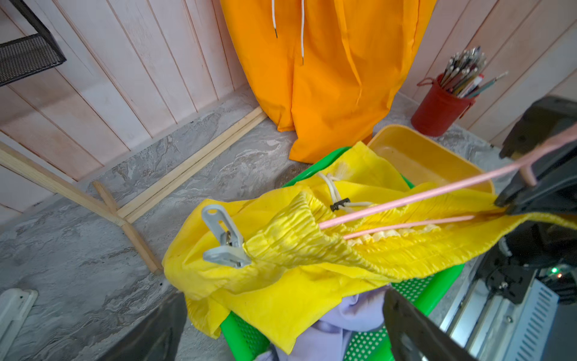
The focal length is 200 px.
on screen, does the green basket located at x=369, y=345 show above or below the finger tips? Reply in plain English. The green basket located at x=369, y=345 appears below the finger tips in the frame.
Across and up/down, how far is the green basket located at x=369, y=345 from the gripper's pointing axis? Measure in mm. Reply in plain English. In the gripper's frame, pointing the fingers straight at the green basket located at x=369, y=345 calls for a shift of 116 millimeters right and 214 millimeters down.
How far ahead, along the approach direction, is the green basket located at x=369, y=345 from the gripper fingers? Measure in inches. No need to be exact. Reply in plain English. The forward offset of the green basket located at x=369, y=345 from the gripper's fingertips along the approach axis is 3 inches.
